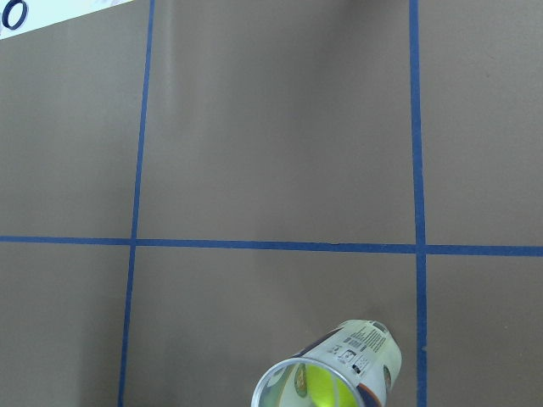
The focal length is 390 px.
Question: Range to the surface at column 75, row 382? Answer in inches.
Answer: Estimated at 23.5 in.

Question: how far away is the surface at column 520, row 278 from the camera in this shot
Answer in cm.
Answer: That's 38.5 cm.

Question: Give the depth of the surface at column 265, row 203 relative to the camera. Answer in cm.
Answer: Roughly 50.7 cm.

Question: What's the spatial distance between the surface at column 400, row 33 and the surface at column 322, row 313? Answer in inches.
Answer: Around 13.5 in.

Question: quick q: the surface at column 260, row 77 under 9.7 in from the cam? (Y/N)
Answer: N

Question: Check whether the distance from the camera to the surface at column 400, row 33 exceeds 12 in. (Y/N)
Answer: Y

